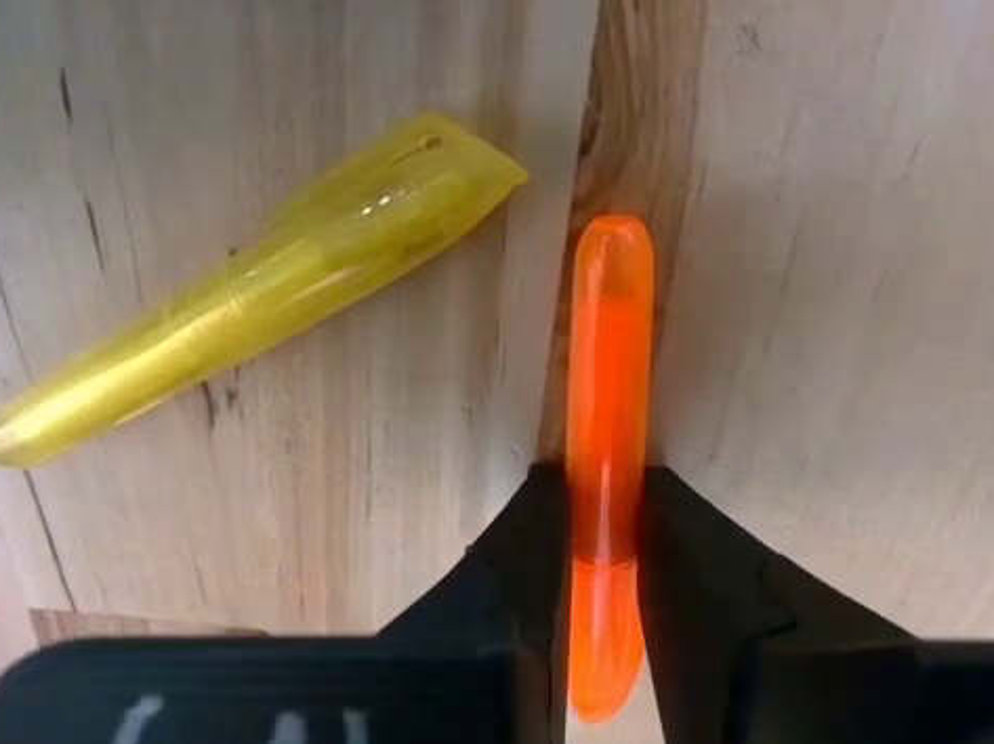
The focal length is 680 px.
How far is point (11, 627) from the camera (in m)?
0.125
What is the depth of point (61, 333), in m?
0.098
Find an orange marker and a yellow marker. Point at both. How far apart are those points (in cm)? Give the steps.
Orange marker: at (606, 400), depth ≈ 9.5 cm
Yellow marker: at (251, 284), depth ≈ 8.9 cm
Offset across the image ≈ 4.9 cm
Depth offset = 9.5 - 8.9 = 0.6 cm
Total distance = √(offset across the image² + depth offset²) = √(4.9² + 0.6²) = 4.9 cm
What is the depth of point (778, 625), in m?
0.061
